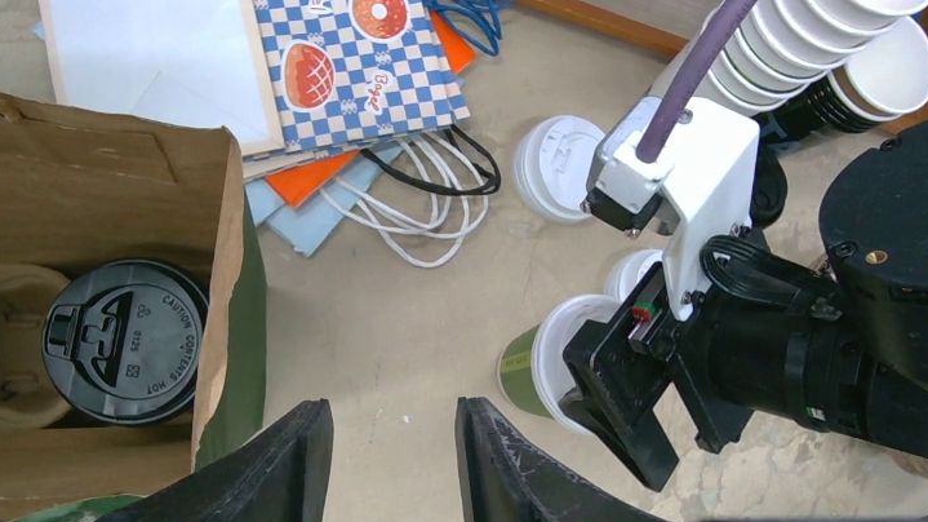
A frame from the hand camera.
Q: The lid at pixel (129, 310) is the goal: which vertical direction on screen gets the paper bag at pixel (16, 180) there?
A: Down
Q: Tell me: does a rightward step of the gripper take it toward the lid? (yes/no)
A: No
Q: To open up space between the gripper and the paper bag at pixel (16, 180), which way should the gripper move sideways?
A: Right
